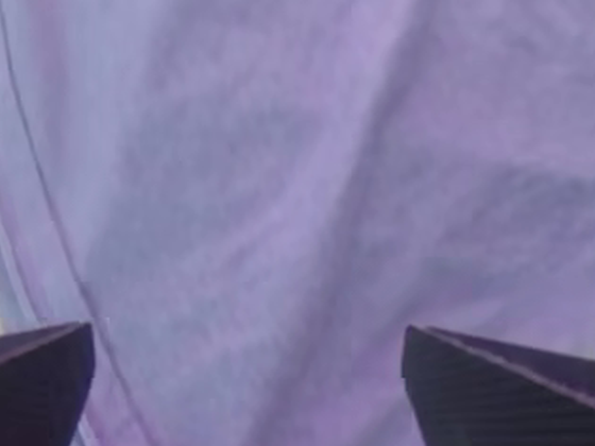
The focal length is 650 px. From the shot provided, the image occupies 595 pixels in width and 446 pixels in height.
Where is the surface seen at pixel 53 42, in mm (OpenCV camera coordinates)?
(-101, -74, 250)

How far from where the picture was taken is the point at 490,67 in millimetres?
314

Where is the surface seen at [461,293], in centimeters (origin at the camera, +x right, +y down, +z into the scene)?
(7.5, 3.3, 29.1)

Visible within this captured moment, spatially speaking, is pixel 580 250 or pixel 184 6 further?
pixel 580 250

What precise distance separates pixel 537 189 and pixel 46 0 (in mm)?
248

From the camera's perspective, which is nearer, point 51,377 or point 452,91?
point 51,377

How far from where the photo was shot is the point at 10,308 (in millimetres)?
232

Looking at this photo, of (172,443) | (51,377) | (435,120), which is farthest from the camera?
(435,120)

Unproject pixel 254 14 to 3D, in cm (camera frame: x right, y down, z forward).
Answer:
(-1.9, -9.3, 27.9)

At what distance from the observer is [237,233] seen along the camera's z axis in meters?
0.26

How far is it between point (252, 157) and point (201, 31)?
0.196 feet

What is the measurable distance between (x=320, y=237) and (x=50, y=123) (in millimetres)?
121

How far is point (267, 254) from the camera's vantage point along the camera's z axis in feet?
0.87

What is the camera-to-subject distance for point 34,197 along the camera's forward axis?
0.789 ft

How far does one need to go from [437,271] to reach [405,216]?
29 mm

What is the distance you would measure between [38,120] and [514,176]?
8.71 inches

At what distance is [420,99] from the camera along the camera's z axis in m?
0.30

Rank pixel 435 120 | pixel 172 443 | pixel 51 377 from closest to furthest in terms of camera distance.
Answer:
1. pixel 51 377
2. pixel 172 443
3. pixel 435 120

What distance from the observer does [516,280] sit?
0.992 ft

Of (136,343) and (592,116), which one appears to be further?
(592,116)

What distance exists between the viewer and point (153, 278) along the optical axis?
251mm

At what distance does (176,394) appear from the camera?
24.7 centimetres

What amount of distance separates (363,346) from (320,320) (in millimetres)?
23
